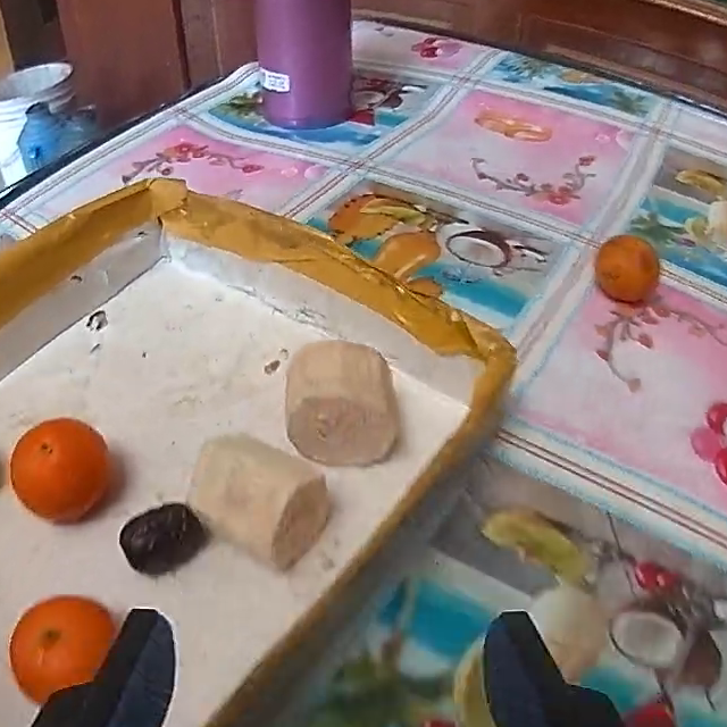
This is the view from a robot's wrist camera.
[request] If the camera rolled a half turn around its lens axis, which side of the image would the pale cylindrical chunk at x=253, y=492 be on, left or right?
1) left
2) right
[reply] 2
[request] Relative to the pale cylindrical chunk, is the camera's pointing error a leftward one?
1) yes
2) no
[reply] 2
